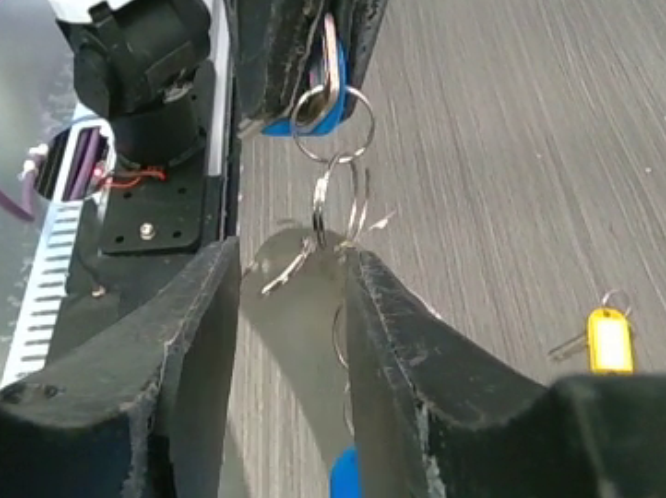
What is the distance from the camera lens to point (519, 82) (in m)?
0.565

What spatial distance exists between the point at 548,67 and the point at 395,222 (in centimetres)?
19.9

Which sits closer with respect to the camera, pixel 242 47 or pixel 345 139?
pixel 242 47

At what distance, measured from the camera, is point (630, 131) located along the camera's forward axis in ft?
1.713

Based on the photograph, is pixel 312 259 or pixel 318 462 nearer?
pixel 318 462

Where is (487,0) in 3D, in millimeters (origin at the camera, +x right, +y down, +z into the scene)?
(138, -222, 632)

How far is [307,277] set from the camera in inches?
18.49

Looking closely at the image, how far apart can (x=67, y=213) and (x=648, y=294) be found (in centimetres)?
39.2

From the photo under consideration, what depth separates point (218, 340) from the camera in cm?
11.5

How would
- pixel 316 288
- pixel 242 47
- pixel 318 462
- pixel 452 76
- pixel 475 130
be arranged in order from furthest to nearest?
pixel 452 76 → pixel 475 130 → pixel 316 288 → pixel 318 462 → pixel 242 47

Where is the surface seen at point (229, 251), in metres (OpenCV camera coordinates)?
(-0.020, 0.000, 0.140)

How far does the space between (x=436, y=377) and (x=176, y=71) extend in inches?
15.81

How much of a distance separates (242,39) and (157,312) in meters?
0.073

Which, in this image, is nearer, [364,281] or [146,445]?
[146,445]

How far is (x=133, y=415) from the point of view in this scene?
0.062 meters

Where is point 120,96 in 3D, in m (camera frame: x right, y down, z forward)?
(-0.133, -0.095, 0.440)

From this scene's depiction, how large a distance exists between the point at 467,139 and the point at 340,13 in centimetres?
40.6

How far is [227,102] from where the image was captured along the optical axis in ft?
1.931

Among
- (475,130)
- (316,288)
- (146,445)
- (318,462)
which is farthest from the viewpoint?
(475,130)

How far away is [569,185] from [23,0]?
1.818 feet

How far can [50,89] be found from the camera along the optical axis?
23.85 inches

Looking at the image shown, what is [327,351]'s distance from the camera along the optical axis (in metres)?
0.438

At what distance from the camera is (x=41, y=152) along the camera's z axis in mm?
553
